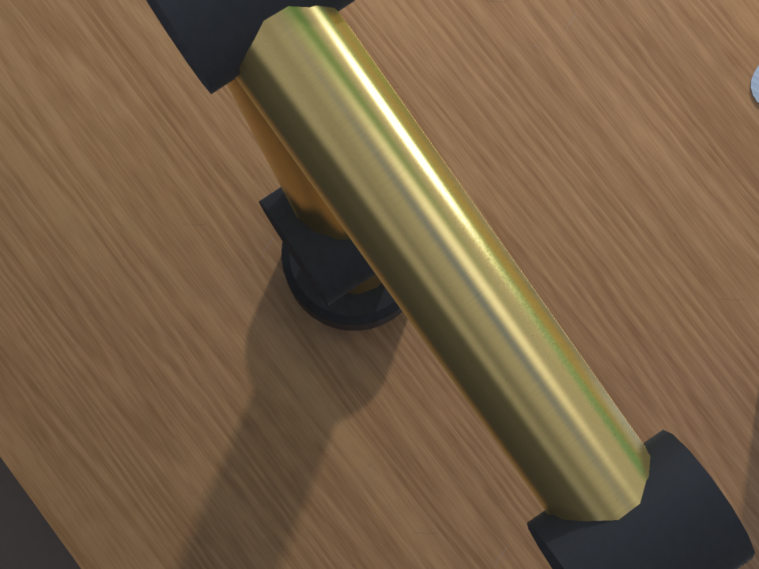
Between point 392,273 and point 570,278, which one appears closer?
point 392,273

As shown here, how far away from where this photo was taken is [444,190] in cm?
57.5

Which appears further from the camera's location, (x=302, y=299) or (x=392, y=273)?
(x=302, y=299)

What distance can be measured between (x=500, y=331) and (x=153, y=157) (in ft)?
1.17

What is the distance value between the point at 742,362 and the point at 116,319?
1.036 feet

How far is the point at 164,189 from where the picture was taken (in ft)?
2.90

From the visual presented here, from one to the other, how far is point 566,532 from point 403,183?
13.0 centimetres

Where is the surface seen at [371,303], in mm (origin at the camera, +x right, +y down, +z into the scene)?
(-4, 9, 842)

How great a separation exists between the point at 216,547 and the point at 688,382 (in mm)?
250

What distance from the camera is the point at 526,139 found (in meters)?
0.89

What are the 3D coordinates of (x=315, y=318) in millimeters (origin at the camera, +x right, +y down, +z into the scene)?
(-32, 17, 867)

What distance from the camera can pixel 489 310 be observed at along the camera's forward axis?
57.4cm

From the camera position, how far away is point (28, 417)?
869 millimetres

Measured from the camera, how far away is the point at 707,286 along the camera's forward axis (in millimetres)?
879

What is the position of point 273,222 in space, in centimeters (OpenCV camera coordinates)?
(-4.4, -2.6, 73.1)

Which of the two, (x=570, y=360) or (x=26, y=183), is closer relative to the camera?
(x=570, y=360)

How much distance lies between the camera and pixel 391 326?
876mm

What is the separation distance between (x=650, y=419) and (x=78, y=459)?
0.29m

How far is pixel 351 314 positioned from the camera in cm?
84.1

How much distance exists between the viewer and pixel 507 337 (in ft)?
1.89

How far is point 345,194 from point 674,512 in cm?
15.3
